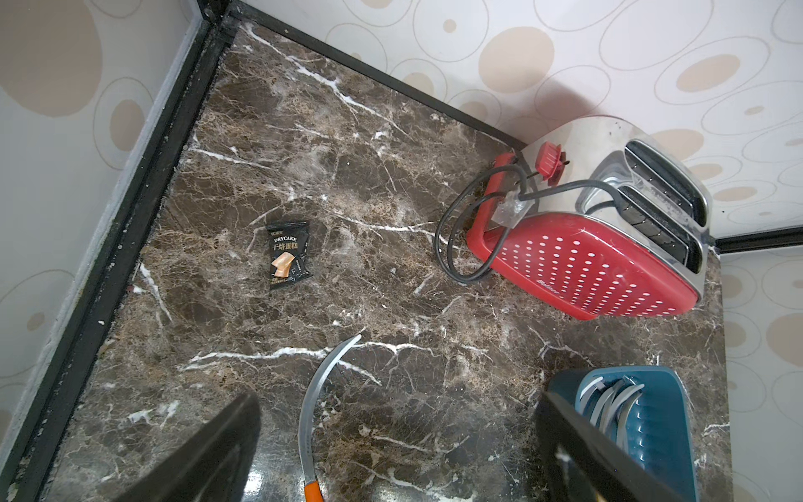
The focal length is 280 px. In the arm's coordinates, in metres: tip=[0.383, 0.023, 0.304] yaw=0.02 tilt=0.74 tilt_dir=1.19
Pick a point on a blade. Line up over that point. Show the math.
Blade: pixel (306, 416)
Where the gripper would land: (323, 337)
Error right in the picture ≈ -0.017 m
Error up in the picture ≈ -0.087 m
Picture right, in the arm's axes = (cos(yaw), sin(yaw)) = (cos(0.02), sin(0.02)) = (1.000, 0.020)
Picture up, in the arm's axes = (-sin(yaw), cos(yaw)) = (-0.020, 1.000)
Move = error right × picture right + error up × picture up = -0.017 × (1.000, 0.020) + (-0.087) × (-0.020, 1.000) = (-0.015, -0.087) m
Goal = tip + move = (0.383, 0.023) + (-0.015, -0.087) = (0.368, -0.064) m
Length of the move = √((-0.015)² + (-0.087)²) = 0.088 m
Lined up already (within 0.02 m)? 0.088 ≥ 0.02, so no
